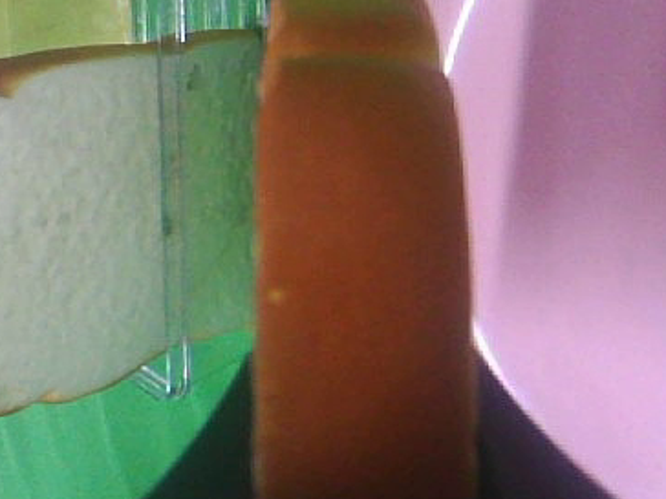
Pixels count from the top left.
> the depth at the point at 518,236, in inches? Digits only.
9.2
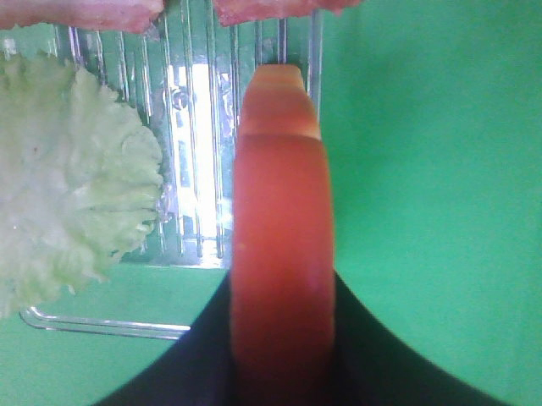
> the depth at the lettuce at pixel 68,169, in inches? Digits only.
7.9
